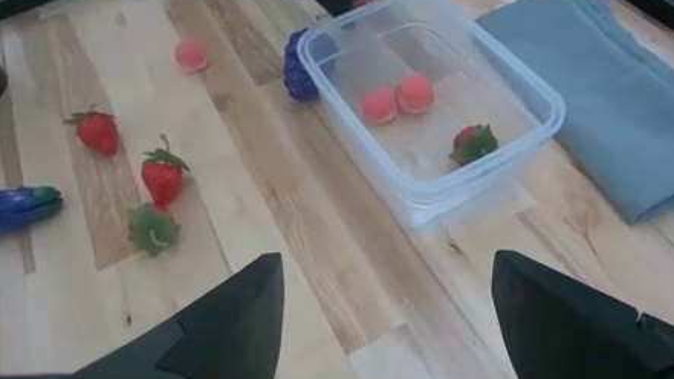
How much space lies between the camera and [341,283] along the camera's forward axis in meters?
0.344

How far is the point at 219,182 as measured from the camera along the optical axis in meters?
0.408

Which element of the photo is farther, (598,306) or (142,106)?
(142,106)

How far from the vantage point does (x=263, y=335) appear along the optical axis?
86 millimetres

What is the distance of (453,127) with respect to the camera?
41.2 cm

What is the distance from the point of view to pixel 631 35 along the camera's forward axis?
1.450 feet

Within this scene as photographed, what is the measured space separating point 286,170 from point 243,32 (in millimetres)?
195

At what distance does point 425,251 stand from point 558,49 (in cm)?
23.0

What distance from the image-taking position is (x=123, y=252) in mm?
379

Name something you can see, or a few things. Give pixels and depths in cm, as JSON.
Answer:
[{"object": "strawberry", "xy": [471, 142], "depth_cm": 36.3}]

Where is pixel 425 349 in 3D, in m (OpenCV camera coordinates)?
(0.056, 0.100, 0.311)

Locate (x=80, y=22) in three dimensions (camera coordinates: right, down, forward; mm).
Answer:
(-293, -191, 566)

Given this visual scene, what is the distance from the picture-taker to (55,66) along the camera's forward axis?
1.719 feet

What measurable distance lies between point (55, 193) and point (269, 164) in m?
0.174

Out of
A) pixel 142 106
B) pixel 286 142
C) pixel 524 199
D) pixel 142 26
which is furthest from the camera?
pixel 142 26

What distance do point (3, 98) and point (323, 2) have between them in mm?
338

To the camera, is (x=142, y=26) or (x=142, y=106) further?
(x=142, y=26)

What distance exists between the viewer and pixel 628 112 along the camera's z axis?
0.385 m
